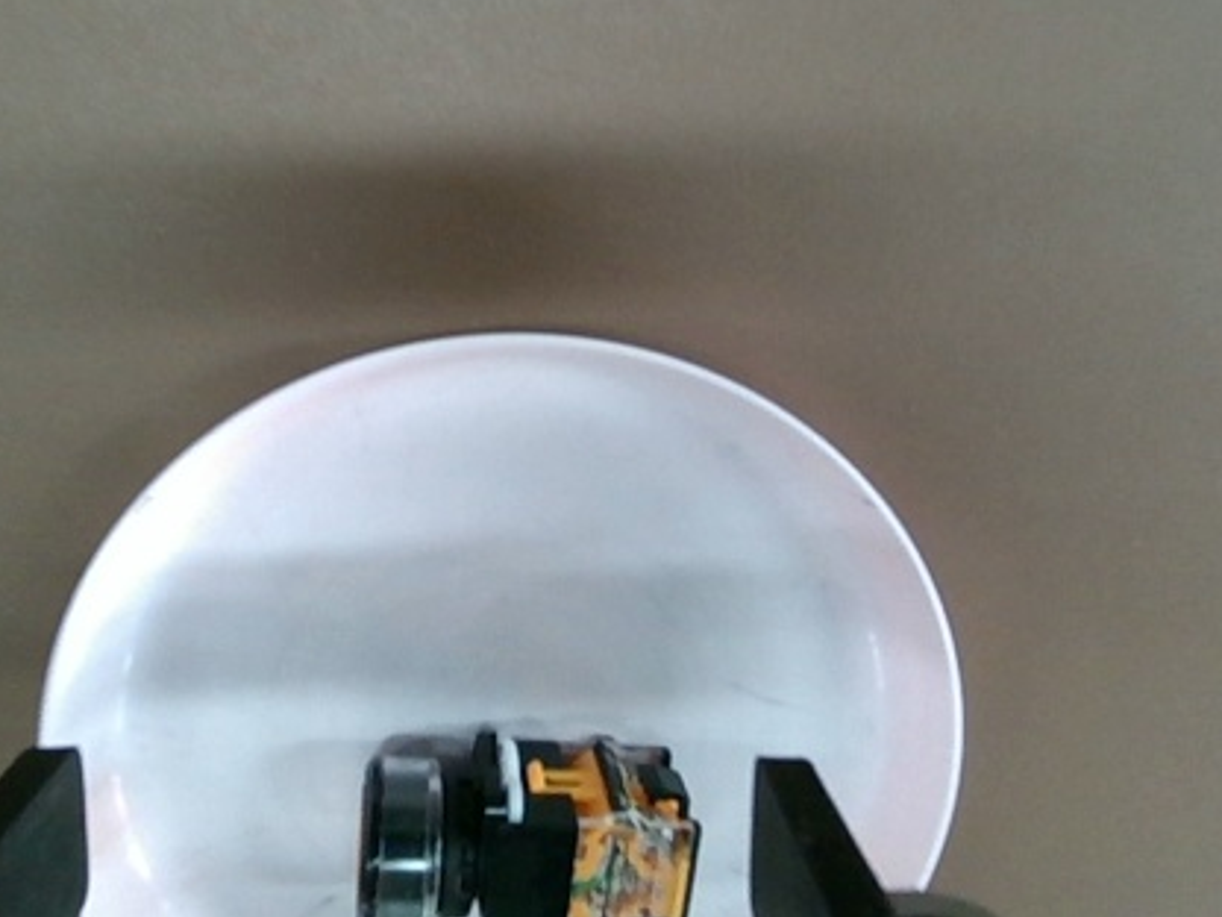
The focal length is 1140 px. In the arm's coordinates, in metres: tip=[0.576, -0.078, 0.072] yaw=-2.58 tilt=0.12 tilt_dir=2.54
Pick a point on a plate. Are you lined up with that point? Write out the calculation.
Plate: at (527, 533)
Where the gripper would land: (431, 583)
Error right in the picture ≈ 0.020 m
Error up in the picture ≈ 0.011 m
Picture right, in the arm's axes = (cos(yaw), sin(yaw)) = (cos(-2.58), sin(-2.58)) = (-0.846, -0.533)
Picture up, in the arm's axes = (-sin(yaw), cos(yaw)) = (0.533, -0.846)
Move = error right · picture right + error up · picture up = 0.020 · (-0.846, -0.533) + 0.011 · (0.533, -0.846) = (-0.011, -0.020) m
New position = tip + move = (0.576, -0.078) + (-0.011, -0.020) = (0.565, -0.098) m
Length of the move = √((-0.011)² + (-0.020)²) = 0.023 m
Lined up (within 0.02 m)? 0.023 ≥ 0.02, so no
